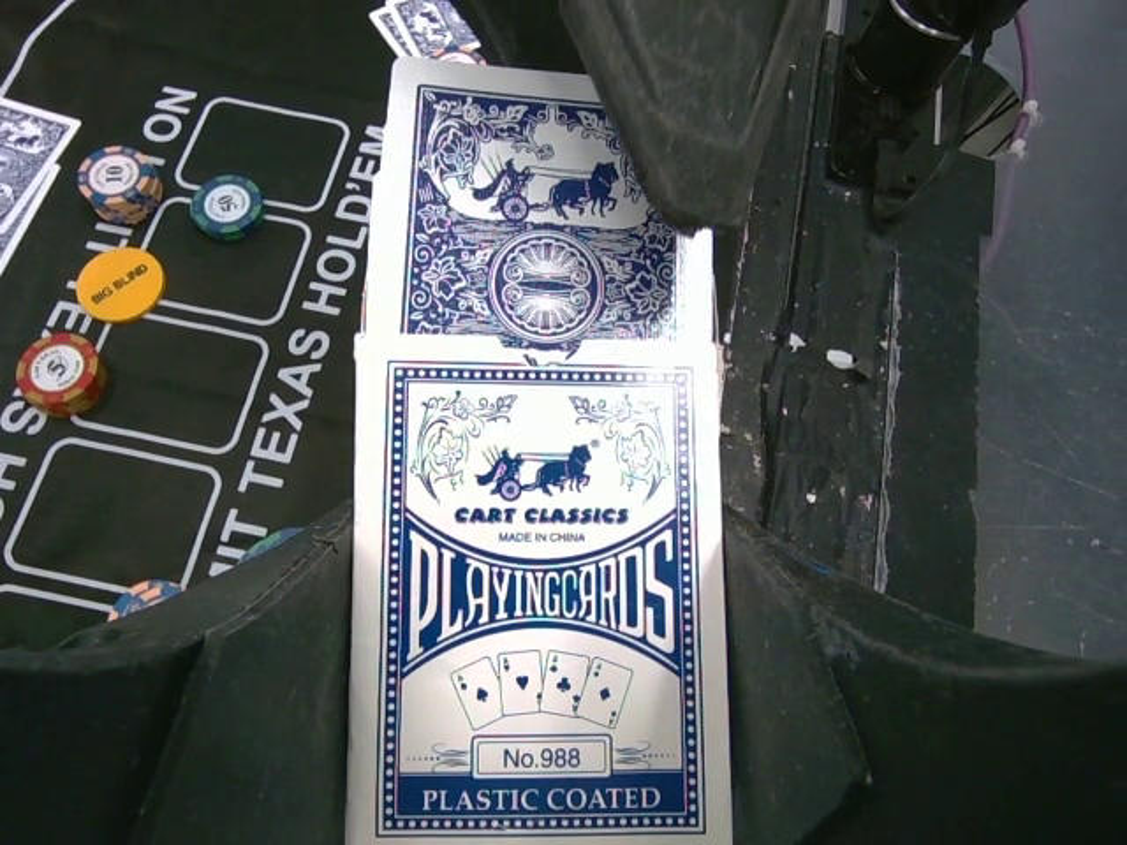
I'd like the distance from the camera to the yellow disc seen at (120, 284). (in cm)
39.3

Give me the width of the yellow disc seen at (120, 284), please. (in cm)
5.0

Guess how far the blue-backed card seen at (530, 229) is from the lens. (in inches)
5.2

